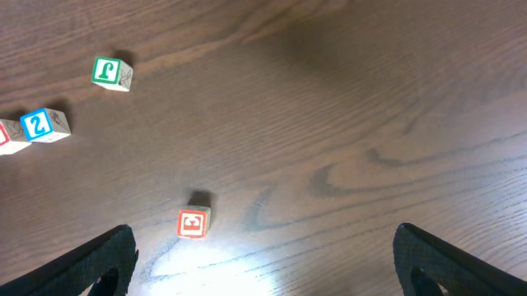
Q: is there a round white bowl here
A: No.
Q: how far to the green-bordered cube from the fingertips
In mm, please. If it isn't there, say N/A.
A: About 288 millimetres.
